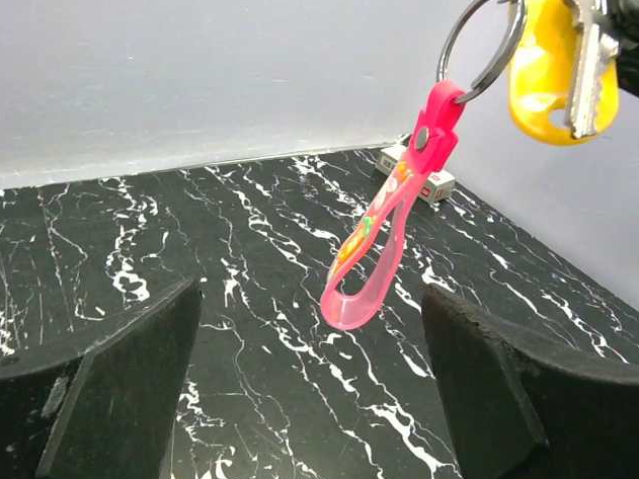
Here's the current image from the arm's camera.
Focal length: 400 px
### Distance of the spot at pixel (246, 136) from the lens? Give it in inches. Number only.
22.6

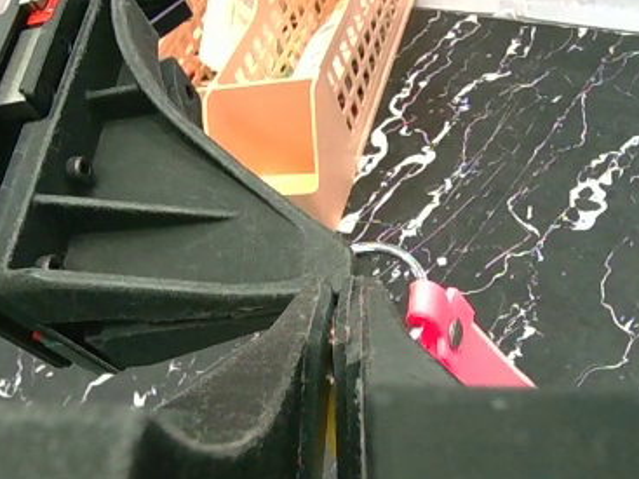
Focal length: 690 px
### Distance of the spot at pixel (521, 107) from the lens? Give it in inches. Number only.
19.5

